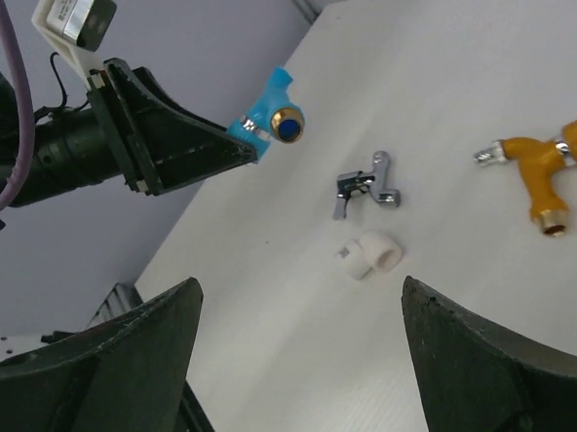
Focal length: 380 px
Q1. To push the silver faucet @ column 365, row 186 away from the orange faucet @ column 546, row 165, should I put my hand on the left or right side of the silver faucet @ column 365, row 186, as seen from the camera?
[A] left
[B] right
A1. B

Q2. If the white elbow fitting @ column 370, row 255 and the orange faucet @ column 546, row 165 were accidentally swapped, on which side of the white elbow fitting @ column 370, row 255 would the orange faucet @ column 546, row 165 then be, right or left?
[A] left
[B] right
A2. A

